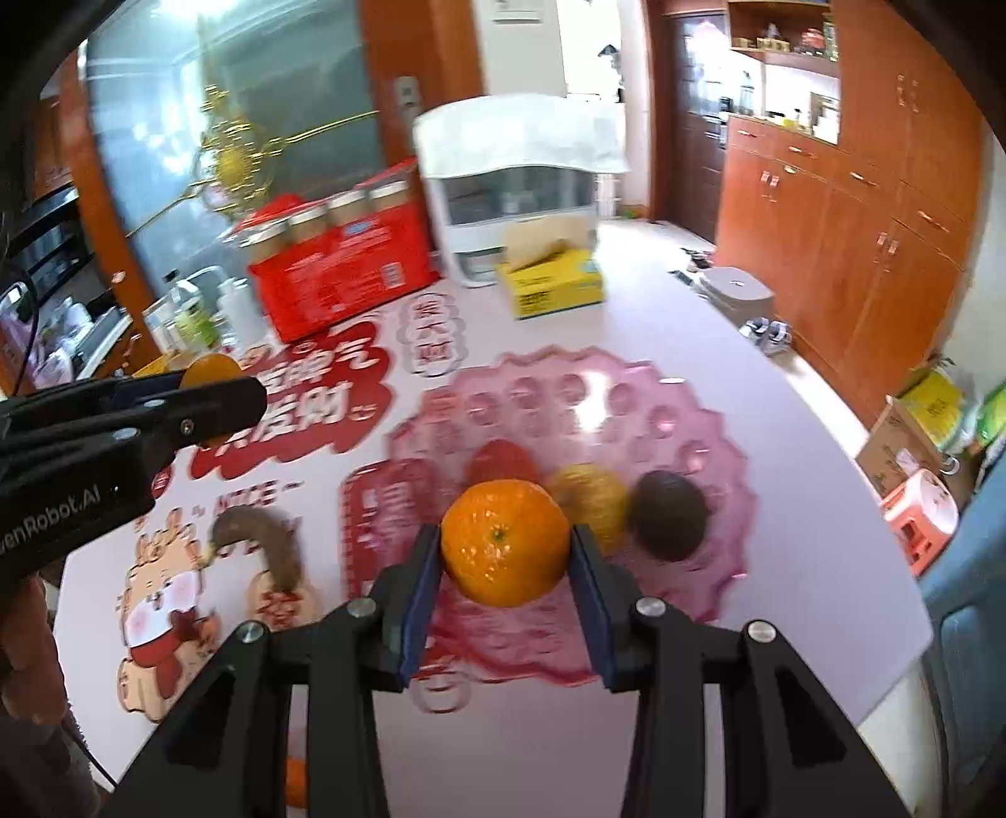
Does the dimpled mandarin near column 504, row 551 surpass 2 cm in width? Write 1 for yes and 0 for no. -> 1
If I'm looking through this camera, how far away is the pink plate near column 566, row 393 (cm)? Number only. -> 34.8
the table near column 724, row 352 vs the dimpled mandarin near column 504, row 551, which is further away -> table
